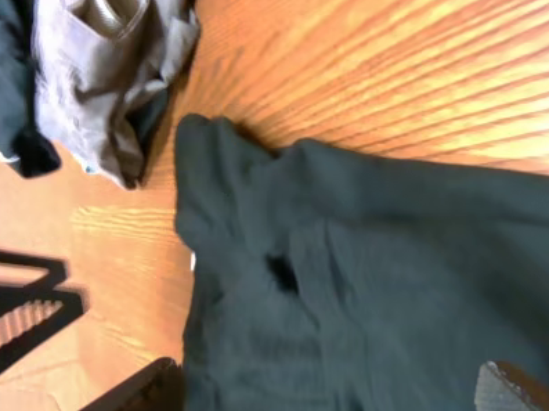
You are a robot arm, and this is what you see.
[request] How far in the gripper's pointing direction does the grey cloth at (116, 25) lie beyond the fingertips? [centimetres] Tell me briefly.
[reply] Approx. 31.4cm.
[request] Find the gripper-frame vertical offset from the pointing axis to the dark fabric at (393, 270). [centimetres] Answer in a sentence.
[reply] It's 3.5cm down.
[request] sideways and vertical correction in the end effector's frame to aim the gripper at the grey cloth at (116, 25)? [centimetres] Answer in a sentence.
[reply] Shift 17.2cm left and 6.3cm up.
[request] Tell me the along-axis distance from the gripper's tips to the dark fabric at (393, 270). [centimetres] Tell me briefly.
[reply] 10.3cm in the pointing direction.
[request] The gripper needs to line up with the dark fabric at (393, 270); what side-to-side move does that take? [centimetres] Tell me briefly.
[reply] Looks like 2.8cm right.
